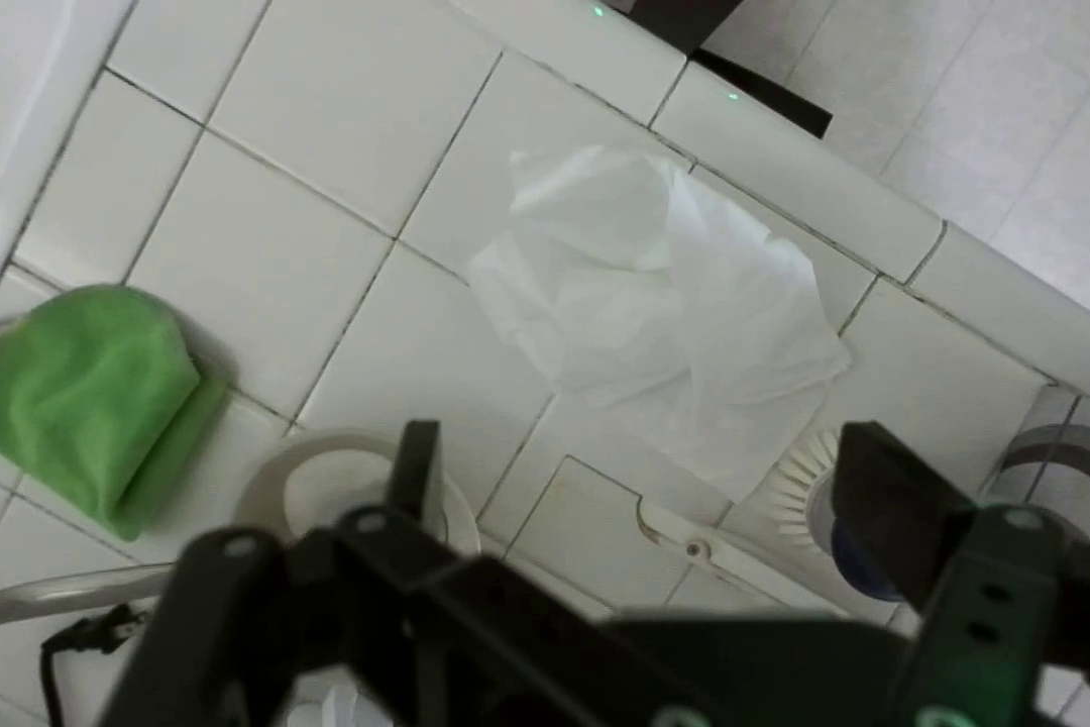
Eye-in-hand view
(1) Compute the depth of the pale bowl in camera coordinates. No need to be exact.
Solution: 398 millimeters
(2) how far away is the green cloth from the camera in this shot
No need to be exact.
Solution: 372 millimeters
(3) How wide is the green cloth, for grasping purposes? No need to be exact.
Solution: 115 millimeters
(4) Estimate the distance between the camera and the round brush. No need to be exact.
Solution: 386 millimeters
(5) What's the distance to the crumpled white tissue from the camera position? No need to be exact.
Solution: 337 millimeters
